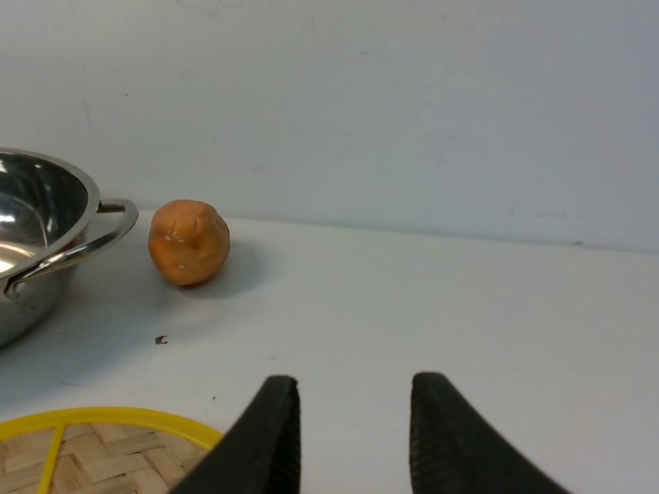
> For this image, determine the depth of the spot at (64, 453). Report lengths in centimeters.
Around 33.1cm
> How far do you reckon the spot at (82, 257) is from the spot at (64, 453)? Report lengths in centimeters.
Around 12.5cm
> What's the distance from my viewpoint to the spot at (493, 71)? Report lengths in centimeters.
Around 55.1cm
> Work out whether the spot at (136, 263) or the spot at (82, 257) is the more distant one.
The spot at (136, 263)
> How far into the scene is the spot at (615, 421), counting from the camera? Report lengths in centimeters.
Around 39.3cm
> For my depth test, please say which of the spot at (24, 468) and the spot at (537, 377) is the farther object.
The spot at (537, 377)
